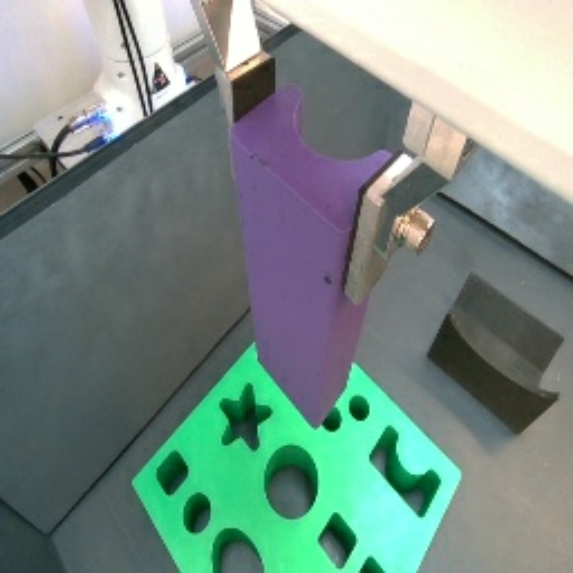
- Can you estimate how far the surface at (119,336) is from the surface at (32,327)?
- 82 mm
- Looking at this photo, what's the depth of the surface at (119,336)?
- 393 mm
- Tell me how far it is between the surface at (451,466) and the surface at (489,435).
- 99 mm
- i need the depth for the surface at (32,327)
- 347 mm
